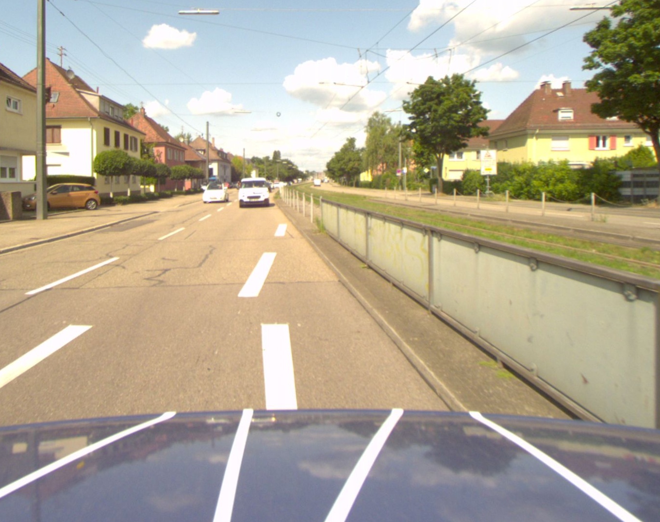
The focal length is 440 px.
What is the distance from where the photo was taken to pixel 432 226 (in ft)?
59.5

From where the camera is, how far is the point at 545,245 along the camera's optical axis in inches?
525

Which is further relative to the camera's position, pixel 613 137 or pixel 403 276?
pixel 613 137

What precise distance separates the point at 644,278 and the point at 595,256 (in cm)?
260

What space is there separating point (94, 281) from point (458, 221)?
53.6 ft

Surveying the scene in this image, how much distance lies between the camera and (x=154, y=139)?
52015 mm

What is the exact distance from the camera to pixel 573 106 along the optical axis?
1897 inches

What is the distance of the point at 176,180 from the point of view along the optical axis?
58191 mm

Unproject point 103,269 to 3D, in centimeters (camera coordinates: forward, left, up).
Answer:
(828, 456, -21)

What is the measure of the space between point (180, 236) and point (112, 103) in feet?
97.1

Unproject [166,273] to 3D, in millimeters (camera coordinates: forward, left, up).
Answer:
(7958, 3086, -254)

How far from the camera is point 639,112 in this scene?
23.6m

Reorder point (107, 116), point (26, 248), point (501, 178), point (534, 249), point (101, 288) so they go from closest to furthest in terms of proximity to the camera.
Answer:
point (101, 288) < point (26, 248) < point (534, 249) < point (107, 116) < point (501, 178)

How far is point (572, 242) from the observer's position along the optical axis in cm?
1410

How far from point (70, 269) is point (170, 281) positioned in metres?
2.74

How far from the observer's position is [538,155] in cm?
4621

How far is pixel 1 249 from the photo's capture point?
1028cm

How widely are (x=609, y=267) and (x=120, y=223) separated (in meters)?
15.9

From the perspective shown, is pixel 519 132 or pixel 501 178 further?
pixel 519 132

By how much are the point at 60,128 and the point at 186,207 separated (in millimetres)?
13032

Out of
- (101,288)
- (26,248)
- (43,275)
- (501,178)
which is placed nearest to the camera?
(101,288)

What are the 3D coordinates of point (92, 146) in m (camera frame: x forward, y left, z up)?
(30.65, 18.48, 8.64)

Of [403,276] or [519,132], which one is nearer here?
[403,276]
